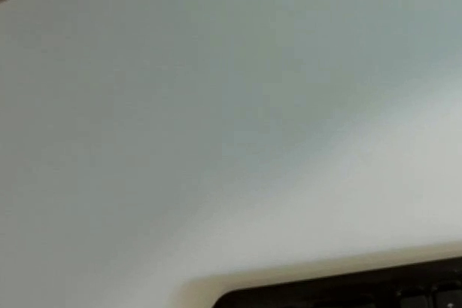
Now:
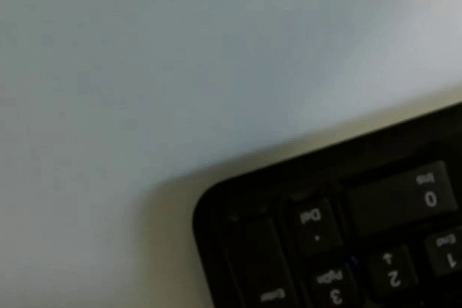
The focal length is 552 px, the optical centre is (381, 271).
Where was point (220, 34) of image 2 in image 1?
[246, 193]
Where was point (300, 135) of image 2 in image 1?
[288, 264]
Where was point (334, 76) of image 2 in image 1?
[316, 231]
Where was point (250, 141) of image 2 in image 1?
[255, 262]
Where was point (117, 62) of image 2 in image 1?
[174, 199]
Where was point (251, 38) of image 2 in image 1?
[266, 198]
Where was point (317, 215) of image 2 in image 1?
out of view
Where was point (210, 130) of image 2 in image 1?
[230, 252]
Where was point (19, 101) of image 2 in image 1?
[103, 212]
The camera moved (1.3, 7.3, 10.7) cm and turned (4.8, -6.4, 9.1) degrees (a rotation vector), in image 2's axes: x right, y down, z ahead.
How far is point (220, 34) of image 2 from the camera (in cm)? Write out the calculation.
Same point in image 1: (246, 193)
Lens distortion: small
With the camera's turn undone = (246, 193) rotated by (-4.8, 6.4, -9.1) degrees = (304, 258)
Shift in y = 258 - 34 = 224 px
Pixels from centre = 258 - 271 = -13 px
Depth = (focal length * move down - pixels from centre * move ahead) / shift = (552 * 7.3 - (-13) * 10.7) / 224 = (4029.6 - (-139.1)) / 224 = 4168.7 / 224 = 18.6 cm
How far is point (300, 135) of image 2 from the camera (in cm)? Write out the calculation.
Same point in image 1: (288, 264)
Lens distortion: small
With the camera's turn undone = (288, 264) rotated by (-4.8, 6.4, -9.1) degrees = (354, 320)
Shift in y = 320 - 135 = 185 px
Pixels from centre = 320 - 271 = 49 px
Depth = (focal length * move down - pixels from centre * move ahead) / shift = (552 * 7.3 - 49 * 10.7) / 185 = (4029.6 - 524.3) / 185 = 3505.3 / 185 = 18.9 cm
